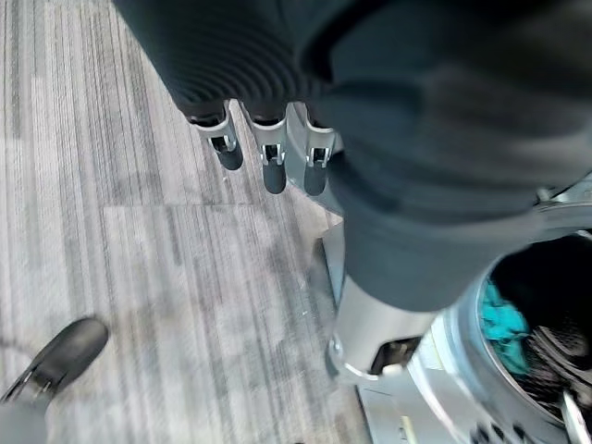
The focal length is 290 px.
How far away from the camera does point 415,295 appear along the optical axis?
0.101 metres

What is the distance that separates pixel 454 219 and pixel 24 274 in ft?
2.010

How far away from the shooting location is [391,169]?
67mm

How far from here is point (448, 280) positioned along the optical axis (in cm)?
9.2

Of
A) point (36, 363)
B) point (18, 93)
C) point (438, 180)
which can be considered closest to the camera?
point (438, 180)

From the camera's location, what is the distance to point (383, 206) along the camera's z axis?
7.7 centimetres

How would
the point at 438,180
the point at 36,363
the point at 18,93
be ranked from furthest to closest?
the point at 18,93 → the point at 36,363 → the point at 438,180

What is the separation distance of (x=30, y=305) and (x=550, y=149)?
624 millimetres

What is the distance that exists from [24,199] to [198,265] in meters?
0.297

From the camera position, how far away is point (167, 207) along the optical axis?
57.4 cm

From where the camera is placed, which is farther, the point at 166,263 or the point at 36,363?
the point at 166,263

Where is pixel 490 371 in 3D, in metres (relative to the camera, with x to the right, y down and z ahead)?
(0.289, 0.203, 0.442)

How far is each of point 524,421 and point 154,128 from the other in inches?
32.02

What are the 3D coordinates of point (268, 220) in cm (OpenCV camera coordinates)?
(-7.7, -4.2, 66.7)

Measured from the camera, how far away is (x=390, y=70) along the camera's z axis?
5.1 centimetres

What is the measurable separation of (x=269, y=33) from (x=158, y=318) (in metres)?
0.559

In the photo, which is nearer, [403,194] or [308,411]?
[403,194]

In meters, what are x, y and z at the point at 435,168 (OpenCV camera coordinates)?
(0.029, -0.015, 0.062)

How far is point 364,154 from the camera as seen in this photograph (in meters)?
0.068

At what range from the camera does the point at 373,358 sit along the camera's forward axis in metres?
0.178

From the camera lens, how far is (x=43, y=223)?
18.92 inches

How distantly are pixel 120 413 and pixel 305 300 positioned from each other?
383 mm

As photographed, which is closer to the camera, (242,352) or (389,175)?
(389,175)
